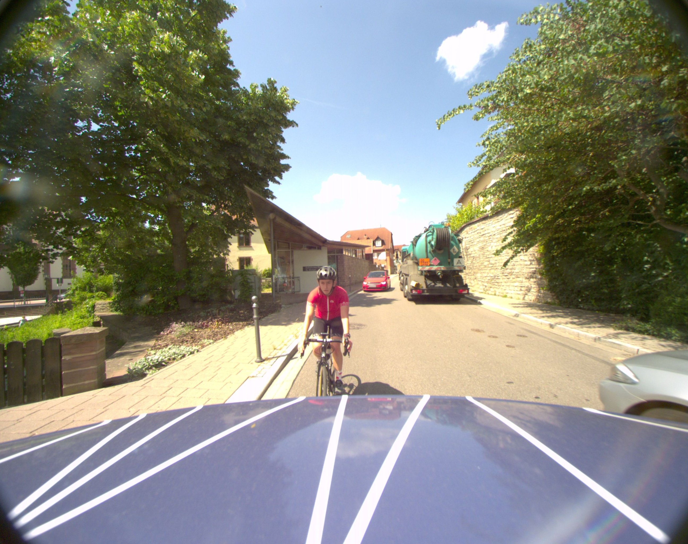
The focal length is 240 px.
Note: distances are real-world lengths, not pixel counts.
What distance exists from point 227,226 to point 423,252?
10301mm

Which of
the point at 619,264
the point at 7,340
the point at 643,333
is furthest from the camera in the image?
the point at 7,340

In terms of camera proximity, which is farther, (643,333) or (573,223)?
(573,223)

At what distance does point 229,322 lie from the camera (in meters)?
7.51

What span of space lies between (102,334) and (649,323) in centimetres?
1802

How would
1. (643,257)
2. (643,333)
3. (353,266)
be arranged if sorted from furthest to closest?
1. (353,266)
2. (643,257)
3. (643,333)

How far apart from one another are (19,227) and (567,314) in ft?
63.0

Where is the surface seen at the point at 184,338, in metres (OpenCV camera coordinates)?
(-3.84, 1.51, 5.75)

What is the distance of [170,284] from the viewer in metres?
9.94

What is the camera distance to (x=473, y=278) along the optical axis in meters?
13.8

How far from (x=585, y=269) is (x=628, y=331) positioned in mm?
2601

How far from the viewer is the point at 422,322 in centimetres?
744

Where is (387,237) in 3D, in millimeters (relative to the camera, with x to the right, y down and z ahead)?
(9868, -8627, 56635)

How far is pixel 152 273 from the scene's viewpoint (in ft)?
30.8

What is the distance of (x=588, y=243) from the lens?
23.1 feet

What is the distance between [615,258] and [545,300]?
2.60 m

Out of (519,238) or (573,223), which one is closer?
(573,223)

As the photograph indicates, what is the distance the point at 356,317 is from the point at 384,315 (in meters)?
1.03

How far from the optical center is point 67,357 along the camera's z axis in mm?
2877

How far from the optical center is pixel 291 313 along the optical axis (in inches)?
351

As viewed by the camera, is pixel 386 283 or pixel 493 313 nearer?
pixel 493 313

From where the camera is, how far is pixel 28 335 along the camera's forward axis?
11005 mm

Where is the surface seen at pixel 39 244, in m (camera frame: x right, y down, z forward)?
(-12.54, -1.23, 9.91)
